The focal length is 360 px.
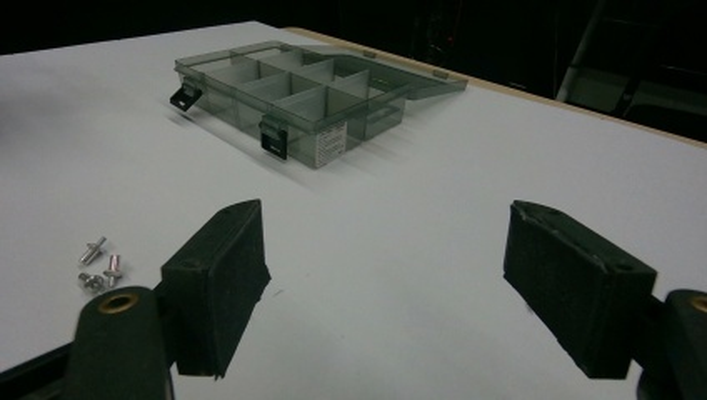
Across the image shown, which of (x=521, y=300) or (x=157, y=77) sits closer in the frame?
(x=521, y=300)

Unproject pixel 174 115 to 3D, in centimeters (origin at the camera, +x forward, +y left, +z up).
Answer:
(35.2, 17.4, 8.3)

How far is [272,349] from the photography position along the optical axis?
166mm

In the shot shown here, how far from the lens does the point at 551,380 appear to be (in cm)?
16.2

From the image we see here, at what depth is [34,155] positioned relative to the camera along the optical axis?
0.28 metres

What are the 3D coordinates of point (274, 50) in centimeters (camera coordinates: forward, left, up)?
(43.3, 9.3, 18.0)

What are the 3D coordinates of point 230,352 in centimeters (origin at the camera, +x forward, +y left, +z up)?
(7.5, 2.5, -3.2)

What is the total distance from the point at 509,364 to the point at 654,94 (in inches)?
62.48

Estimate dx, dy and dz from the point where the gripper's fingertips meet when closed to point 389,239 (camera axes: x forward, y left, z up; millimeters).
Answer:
(117, -15, -16)

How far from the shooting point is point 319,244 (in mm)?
222

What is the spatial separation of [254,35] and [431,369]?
1.947ft

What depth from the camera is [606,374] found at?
6.9cm

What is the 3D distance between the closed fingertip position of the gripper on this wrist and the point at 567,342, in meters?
0.06

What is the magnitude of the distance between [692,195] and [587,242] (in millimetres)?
313

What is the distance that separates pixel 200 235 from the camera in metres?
0.08

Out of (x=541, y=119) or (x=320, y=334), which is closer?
(x=320, y=334)

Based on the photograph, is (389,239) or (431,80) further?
(431,80)

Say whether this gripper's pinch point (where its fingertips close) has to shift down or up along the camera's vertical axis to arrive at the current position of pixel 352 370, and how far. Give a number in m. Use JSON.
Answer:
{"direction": "down", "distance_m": 0.067}

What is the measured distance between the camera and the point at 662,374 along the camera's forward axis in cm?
6.1

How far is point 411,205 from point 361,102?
0.323 feet

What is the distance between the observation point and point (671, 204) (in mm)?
279

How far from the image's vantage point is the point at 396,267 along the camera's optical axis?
0.691 feet

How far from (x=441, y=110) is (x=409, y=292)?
10.03 inches

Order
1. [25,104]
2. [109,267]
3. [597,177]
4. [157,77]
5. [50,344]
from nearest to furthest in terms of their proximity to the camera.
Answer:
[50,344] → [109,267] → [597,177] → [25,104] → [157,77]

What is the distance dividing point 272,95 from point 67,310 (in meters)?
0.23

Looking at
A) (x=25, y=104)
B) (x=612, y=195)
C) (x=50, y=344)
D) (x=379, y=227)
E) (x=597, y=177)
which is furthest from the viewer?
(x=25, y=104)

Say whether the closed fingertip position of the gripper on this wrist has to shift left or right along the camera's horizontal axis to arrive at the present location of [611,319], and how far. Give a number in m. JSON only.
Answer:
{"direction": "right", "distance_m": 0.039}
